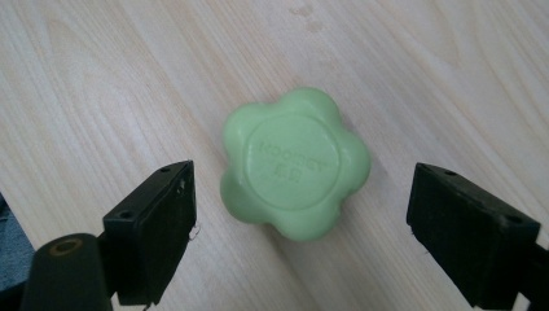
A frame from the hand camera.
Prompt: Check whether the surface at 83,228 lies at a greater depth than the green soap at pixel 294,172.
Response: Yes.

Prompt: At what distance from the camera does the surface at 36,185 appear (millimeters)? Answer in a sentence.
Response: In camera coordinates, the surface at 36,185 has a depth of 147 mm.

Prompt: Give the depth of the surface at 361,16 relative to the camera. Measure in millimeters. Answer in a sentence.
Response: From the lens, the surface at 361,16 is about 150 mm away.

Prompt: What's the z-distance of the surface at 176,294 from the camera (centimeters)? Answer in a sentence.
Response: The surface at 176,294 appears at a camera distance of 14.4 cm.

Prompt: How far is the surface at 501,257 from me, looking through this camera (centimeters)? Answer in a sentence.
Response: The estimated depth of the surface at 501,257 from the camera is 6.2 cm.

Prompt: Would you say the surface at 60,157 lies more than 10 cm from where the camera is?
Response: Yes.

